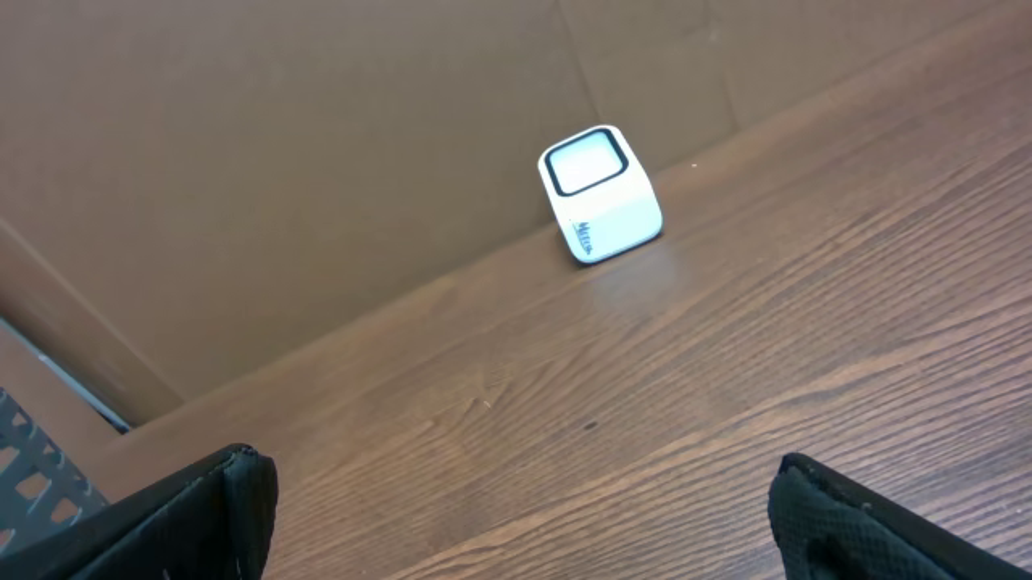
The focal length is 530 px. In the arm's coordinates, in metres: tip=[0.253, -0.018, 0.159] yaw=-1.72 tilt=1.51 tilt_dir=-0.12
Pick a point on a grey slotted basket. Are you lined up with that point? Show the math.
Grey slotted basket: pixel (49, 497)
Going straight down, the gripper lands: below the image
Error right in the image ≈ -0.282 m
Error up in the image ≈ 0.113 m
Image right, in the arm's axes = (cos(yaw), sin(yaw)) = (cos(-1.72), sin(-1.72)) = (-0.149, -0.989)
Image up, in the arm's axes = (-sin(yaw), cos(yaw)) = (0.989, -0.149)
Move = error right × image right + error up × image up = -0.282 × (-0.149, -0.989) + 0.113 × (0.989, -0.149) = (0.154, 0.262) m
Target = tip + move = (0.253, -0.018) + (0.154, 0.262) = (0.407, 0.244) m
Distance to move = √(0.154² + 0.262²) = 0.304 m
Lined up (within 0.02 m)? 0.304 ≥ 0.02, so no
